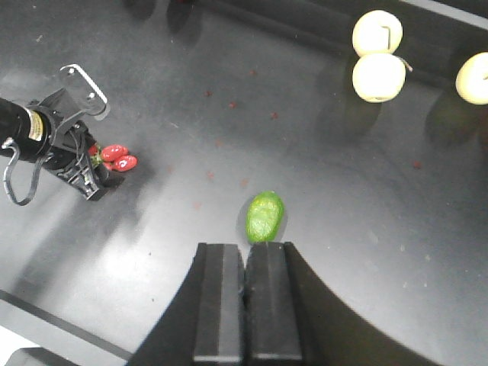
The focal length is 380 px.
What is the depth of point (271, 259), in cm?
10.3
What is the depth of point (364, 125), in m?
0.654
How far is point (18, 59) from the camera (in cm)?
67.7
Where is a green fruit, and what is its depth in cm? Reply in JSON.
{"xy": [264, 216], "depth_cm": 53.5}
